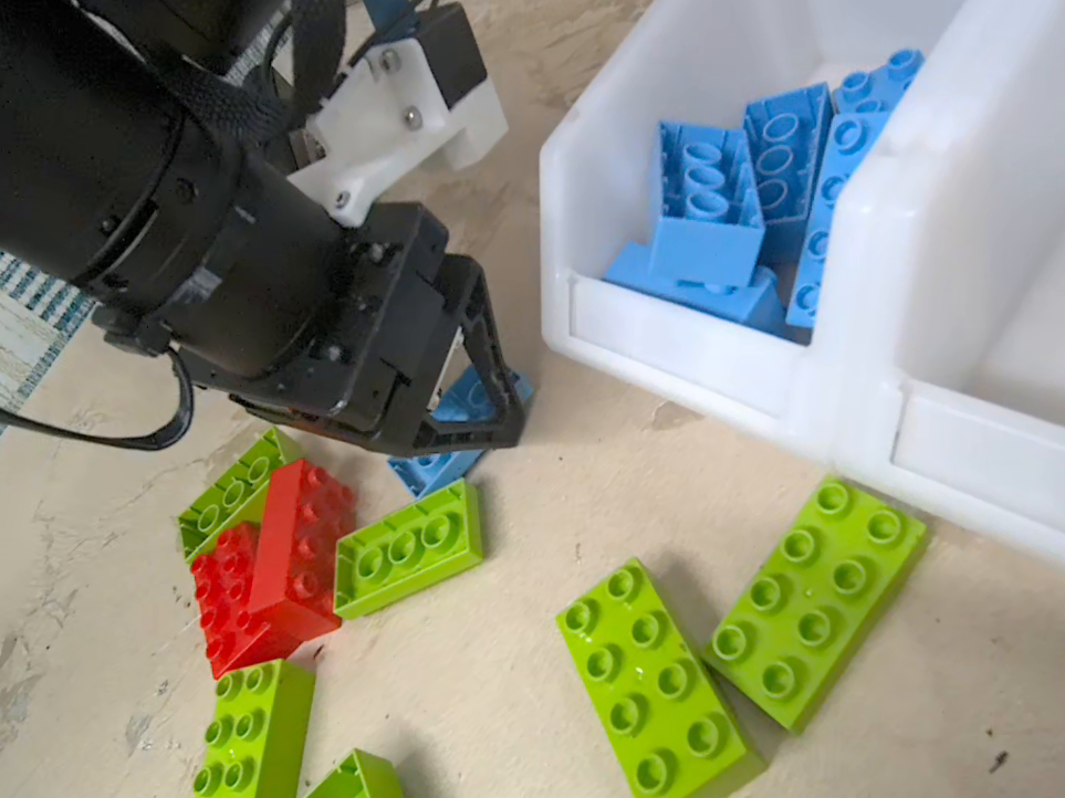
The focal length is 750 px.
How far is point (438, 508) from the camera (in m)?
0.29
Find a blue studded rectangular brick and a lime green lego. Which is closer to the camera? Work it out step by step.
Blue studded rectangular brick: at (707, 223), depth ≈ 21.9 cm
Lime green lego: at (685, 753), depth ≈ 19.2 cm
Compare the depths: 19.2 < 21.9
Answer: lime green lego
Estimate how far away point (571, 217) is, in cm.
25.8
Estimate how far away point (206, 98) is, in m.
0.20
